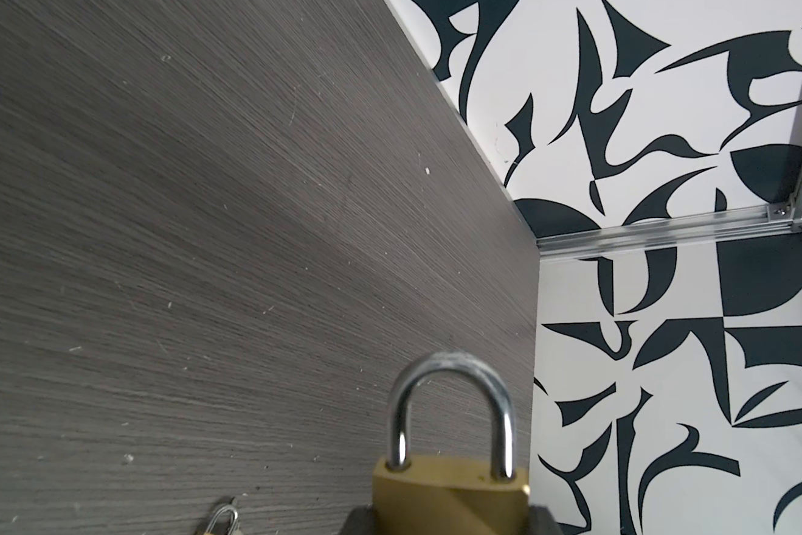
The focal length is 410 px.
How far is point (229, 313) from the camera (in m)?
0.243
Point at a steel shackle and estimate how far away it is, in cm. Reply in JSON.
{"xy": [400, 458], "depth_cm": 9.2}
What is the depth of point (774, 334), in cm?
62.3
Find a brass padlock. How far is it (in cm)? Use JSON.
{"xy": [449, 503], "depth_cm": 8.8}
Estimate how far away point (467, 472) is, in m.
0.092
